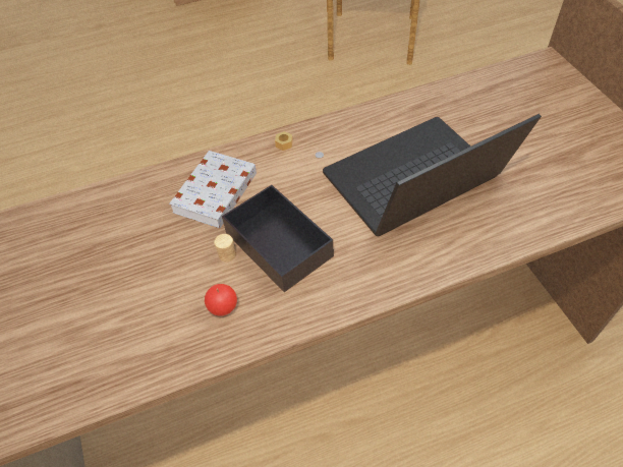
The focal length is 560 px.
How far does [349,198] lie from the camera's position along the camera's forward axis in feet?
3.97

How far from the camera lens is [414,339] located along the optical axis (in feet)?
5.97

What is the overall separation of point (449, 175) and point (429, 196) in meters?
0.07

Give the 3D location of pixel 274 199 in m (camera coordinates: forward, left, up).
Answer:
(1.210, 0.080, 0.072)

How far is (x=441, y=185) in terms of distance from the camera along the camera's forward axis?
43.02 inches

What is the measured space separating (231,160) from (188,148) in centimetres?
121.2

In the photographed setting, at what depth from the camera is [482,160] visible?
3.588 feet

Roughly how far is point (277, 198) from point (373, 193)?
0.682 feet

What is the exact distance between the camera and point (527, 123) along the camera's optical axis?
3.457 ft

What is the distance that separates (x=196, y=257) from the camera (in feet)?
3.76

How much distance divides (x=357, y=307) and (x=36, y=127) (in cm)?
207.0

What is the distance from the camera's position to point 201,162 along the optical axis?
1271 millimetres

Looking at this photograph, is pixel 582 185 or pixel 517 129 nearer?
pixel 517 129

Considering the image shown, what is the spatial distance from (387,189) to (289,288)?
1.048ft

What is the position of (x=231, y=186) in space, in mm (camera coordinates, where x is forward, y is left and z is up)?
(1222, 174, 101)

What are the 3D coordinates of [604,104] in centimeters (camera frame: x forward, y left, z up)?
(138.0, -72.2, 31.9)

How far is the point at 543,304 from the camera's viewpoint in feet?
6.16

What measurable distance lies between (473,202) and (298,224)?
0.38m

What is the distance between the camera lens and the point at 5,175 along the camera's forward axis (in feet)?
7.74
